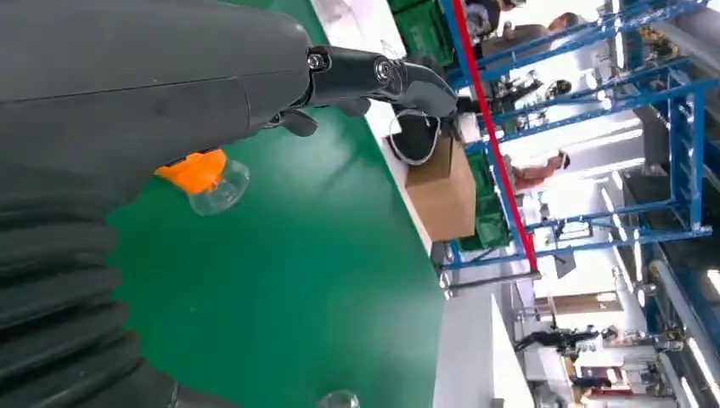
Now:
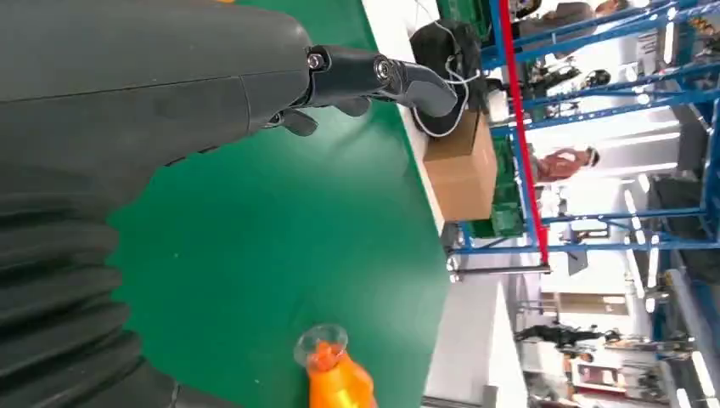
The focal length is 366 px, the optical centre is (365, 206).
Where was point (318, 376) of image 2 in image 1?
out of view
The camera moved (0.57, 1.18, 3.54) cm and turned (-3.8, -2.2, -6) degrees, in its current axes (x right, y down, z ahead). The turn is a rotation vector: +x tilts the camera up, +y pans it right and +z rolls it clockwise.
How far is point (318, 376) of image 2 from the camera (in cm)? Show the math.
Same point in image 1: out of view, so can't triangulate
Depth ≈ 41.6 cm
